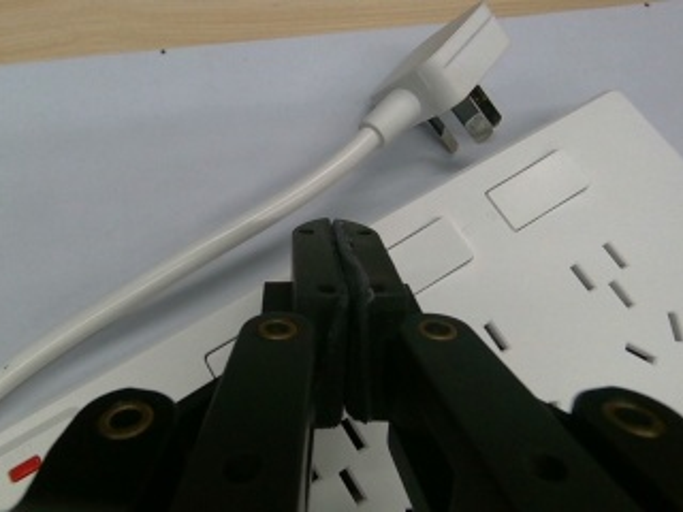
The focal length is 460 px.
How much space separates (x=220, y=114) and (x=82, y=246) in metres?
0.064

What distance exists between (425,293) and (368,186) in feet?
0.163

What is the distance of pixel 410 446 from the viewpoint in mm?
74

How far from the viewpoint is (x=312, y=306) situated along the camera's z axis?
0.265ft

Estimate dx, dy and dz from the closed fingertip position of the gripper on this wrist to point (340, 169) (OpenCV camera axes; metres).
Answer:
(0.000, -0.027, 0.022)

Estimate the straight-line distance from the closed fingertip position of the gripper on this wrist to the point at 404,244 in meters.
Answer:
0.021

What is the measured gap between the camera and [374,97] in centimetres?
15.4

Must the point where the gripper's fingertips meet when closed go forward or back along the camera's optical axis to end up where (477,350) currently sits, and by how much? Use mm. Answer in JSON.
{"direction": "back", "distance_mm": 41}

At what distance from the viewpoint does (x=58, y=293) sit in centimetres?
13.0

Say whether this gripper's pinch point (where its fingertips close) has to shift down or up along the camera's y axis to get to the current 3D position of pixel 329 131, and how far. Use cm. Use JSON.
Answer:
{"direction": "up", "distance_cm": 4.6}

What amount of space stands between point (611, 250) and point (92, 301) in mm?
148

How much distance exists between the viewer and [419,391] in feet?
0.223

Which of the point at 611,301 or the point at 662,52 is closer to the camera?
the point at 611,301

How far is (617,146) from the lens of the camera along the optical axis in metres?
0.146

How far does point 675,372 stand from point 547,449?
9.5cm

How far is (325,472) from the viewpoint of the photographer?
0.341ft

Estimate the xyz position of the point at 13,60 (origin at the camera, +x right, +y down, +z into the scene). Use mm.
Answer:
(-131, -78, 173)

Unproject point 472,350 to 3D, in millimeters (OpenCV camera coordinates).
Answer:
(19, 14, 71)

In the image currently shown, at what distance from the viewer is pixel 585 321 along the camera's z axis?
4.96 inches

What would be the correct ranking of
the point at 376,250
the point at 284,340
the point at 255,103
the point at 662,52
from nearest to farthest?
1. the point at 284,340
2. the point at 376,250
3. the point at 255,103
4. the point at 662,52

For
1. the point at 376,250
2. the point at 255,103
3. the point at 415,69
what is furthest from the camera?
the point at 255,103

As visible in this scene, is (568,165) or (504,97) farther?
(504,97)

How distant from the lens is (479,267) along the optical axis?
12.6 centimetres

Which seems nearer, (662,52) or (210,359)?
(210,359)

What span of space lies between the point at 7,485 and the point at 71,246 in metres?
0.069

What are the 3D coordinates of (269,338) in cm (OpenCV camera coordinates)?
(-1.1, 1.3, 7.1)

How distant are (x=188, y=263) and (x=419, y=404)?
0.253 feet
